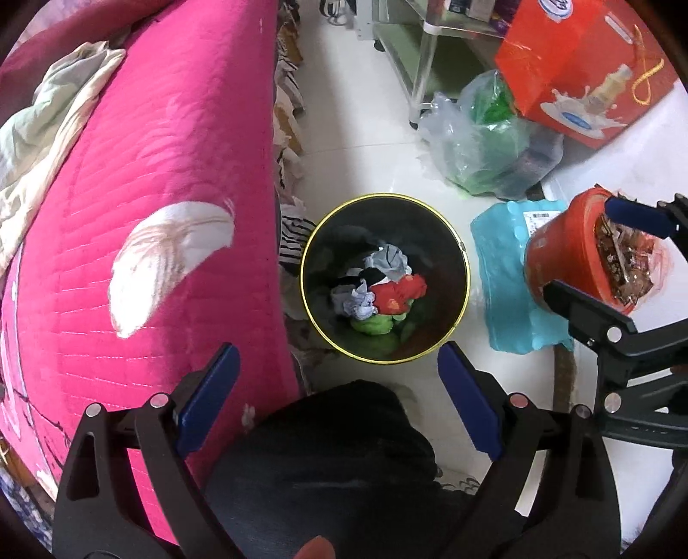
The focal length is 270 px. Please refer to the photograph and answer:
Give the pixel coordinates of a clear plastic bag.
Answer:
[477, 142]

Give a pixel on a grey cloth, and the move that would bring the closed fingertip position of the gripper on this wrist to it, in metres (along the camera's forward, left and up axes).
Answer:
[391, 260], offset (0.403, -0.113, 0.061)

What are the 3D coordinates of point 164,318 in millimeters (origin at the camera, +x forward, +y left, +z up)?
(131, 102, -27)

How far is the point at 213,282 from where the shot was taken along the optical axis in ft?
0.577

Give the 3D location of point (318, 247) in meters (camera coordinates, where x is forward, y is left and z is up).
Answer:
(0.417, 0.029, 0.041)

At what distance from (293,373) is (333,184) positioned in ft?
1.577

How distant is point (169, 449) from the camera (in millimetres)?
46

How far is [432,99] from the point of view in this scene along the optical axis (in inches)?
20.54

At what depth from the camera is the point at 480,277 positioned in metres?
0.591

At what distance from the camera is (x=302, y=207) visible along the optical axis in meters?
0.449

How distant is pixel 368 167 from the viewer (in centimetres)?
64.8

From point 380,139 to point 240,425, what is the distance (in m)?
0.719

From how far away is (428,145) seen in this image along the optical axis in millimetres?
634

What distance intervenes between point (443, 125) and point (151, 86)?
1.859 feet

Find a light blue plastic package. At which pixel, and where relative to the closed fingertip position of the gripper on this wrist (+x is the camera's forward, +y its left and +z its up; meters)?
[503, 275], offset (0.359, -0.361, 0.030)

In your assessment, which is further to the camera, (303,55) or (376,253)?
(303,55)

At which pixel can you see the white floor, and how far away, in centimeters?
[366,168], 64.8 centimeters

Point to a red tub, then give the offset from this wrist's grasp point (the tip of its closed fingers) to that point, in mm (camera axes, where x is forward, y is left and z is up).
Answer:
[559,254], offset (165, -340, 64)

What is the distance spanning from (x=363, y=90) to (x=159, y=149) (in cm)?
76.5

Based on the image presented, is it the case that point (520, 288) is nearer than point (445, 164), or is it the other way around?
point (520, 288)

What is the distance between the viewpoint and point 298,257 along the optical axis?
0.441 meters

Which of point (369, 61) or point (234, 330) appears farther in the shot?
point (369, 61)

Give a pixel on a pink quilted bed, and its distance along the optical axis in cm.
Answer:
(151, 172), 14.3 cm
